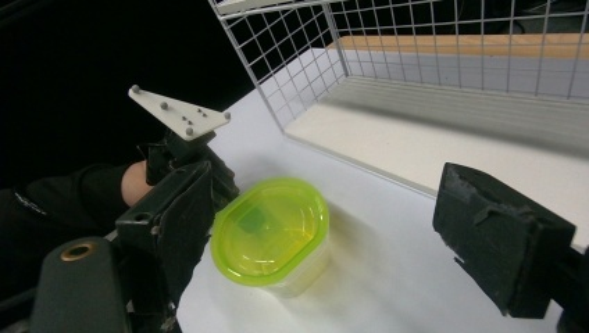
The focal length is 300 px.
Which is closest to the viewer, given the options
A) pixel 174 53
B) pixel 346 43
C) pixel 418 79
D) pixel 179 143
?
pixel 179 143

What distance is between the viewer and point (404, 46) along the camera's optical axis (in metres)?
0.52

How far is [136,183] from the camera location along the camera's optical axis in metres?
0.34

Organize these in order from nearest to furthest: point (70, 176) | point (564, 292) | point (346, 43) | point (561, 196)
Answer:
point (564, 292) → point (561, 196) → point (70, 176) → point (346, 43)

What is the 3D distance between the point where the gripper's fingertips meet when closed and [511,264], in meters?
0.06

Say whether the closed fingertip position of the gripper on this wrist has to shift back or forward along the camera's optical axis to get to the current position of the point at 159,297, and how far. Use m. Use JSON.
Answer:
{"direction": "back", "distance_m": 0.045}

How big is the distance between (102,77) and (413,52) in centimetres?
100.4

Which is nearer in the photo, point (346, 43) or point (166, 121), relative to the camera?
point (166, 121)

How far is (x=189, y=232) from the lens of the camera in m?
0.08

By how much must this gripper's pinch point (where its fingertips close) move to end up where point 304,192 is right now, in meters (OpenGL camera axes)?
(0.001, -0.016, -0.155)

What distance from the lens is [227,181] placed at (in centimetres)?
32.3

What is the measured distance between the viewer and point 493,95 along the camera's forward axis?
1.069ft

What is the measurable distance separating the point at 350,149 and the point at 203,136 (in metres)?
0.17

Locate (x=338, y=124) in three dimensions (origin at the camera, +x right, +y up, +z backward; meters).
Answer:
(0.059, 0.056, -0.405)

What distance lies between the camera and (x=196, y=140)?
0.927 feet

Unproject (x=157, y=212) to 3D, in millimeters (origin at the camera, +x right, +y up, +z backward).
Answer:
(-30, -10, -66)

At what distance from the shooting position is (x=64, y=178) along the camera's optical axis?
352 millimetres

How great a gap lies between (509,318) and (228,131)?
473mm

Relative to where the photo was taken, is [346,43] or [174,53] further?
[174,53]

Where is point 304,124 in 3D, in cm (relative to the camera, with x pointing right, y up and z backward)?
(1.6, 6.1, -43.8)

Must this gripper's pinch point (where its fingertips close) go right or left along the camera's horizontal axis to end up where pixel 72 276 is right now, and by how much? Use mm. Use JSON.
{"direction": "left", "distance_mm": 49}

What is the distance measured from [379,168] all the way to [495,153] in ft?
0.34

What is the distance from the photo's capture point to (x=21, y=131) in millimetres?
962

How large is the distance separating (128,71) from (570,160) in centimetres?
118.6

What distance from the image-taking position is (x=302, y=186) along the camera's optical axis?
270mm

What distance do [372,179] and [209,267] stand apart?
0.665 ft

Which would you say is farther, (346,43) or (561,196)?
(346,43)
